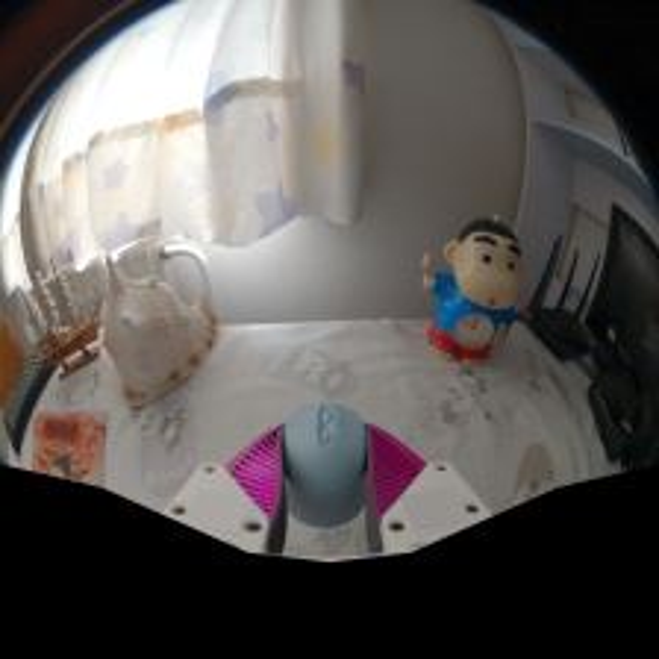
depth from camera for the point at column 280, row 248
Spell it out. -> Sixty centimetres
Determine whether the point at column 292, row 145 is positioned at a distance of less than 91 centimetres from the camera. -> Yes
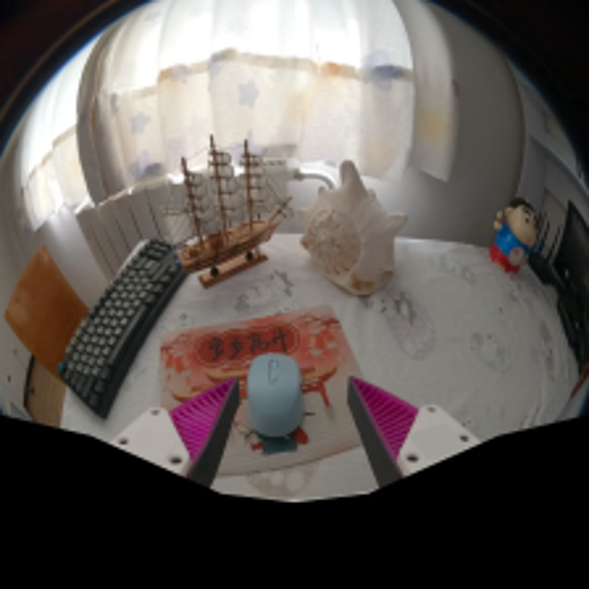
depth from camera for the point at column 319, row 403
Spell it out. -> Twenty-five centimetres
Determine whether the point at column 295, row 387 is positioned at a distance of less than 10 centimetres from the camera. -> No
